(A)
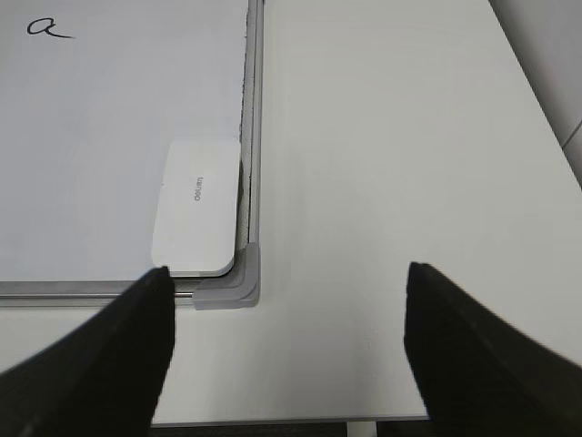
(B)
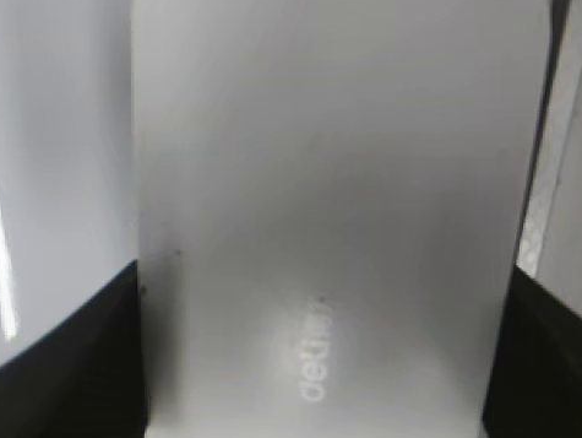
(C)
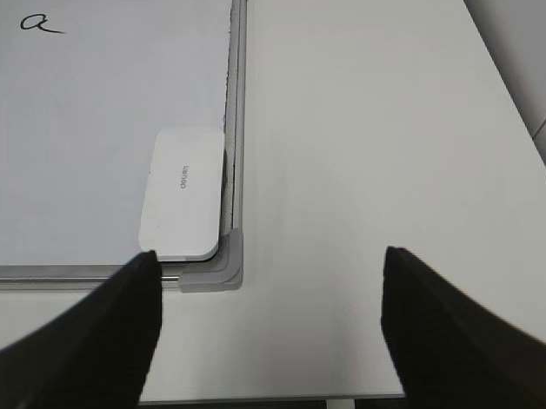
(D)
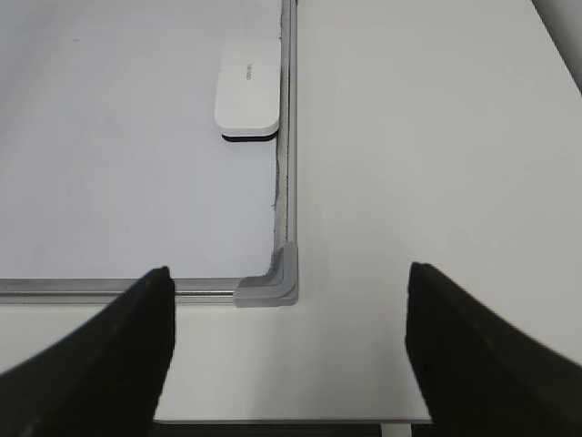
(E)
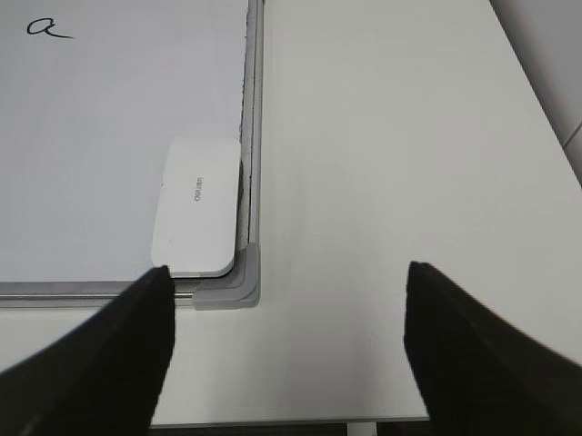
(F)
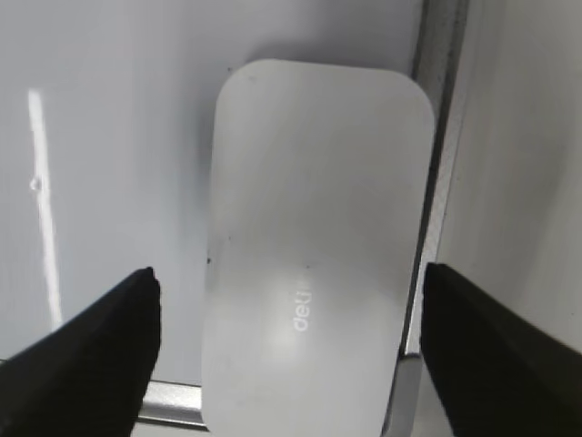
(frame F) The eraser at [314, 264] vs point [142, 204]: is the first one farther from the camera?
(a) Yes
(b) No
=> b
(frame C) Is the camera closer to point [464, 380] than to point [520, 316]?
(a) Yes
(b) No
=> a
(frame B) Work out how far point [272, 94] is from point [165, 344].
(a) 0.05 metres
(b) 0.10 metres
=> a
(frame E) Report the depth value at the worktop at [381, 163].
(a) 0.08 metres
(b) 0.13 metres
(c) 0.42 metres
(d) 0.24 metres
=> c
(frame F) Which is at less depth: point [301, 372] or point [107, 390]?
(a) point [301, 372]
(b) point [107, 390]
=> b
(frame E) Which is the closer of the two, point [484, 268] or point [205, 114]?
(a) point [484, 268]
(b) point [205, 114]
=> a
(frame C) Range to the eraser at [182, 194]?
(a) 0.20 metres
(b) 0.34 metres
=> b
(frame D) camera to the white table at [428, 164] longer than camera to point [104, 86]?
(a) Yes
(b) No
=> b
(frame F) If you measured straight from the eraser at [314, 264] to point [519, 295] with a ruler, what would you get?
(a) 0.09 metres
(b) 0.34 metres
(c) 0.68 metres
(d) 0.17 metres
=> a
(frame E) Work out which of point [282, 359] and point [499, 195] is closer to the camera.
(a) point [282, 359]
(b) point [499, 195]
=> a
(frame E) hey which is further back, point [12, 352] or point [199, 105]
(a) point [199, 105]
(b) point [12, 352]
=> a
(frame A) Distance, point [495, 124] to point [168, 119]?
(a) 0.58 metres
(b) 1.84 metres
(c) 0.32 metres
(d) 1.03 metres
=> c
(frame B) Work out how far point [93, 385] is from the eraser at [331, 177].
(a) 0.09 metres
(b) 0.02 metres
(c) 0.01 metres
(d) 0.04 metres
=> d
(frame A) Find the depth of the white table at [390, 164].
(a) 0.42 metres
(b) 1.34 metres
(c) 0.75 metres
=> a
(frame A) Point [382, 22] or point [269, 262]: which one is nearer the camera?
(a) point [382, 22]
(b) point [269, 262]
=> b
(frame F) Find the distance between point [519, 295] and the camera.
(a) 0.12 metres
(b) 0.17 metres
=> b
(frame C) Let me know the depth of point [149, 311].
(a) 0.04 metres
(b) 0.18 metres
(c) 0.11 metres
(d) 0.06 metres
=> c
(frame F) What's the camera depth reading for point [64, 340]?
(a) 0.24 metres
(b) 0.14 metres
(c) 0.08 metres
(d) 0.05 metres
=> c
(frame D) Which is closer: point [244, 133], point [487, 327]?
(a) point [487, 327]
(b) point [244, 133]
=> a
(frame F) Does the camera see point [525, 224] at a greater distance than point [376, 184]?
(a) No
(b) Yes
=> b
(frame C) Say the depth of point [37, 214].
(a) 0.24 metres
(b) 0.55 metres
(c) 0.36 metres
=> c
